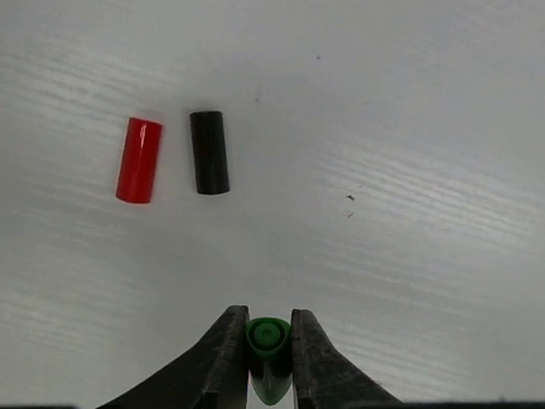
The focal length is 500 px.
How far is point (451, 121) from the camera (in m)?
0.203
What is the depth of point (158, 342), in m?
0.205
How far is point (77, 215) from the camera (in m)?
0.187
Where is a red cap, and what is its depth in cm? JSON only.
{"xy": [138, 159], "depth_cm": 18.0}
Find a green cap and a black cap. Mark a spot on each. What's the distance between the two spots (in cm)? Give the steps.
Green cap: at (268, 333), depth: about 12.6 cm
Black cap: at (208, 150), depth: about 18.3 cm
Offset across the image: about 6.4 cm
Depth offset = 18.3 - 12.6 = 5.7 cm
Total distance = sqrt(offset across the image^2 + depth offset^2) = sqrt(6.4^2 + 5.7^2) = 8.6 cm
